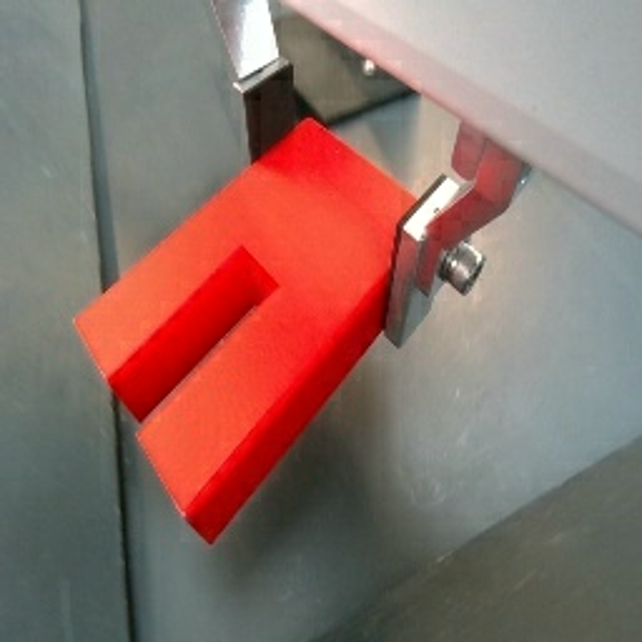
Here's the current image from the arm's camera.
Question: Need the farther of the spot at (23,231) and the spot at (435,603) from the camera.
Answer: spot at (23,231)

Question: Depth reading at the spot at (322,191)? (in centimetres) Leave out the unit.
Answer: 14.7

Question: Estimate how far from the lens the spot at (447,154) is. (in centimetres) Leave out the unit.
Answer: 24.7

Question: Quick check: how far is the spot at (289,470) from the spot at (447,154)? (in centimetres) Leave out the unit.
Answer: 17.9

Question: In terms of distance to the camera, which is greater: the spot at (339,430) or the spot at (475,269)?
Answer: spot at (339,430)

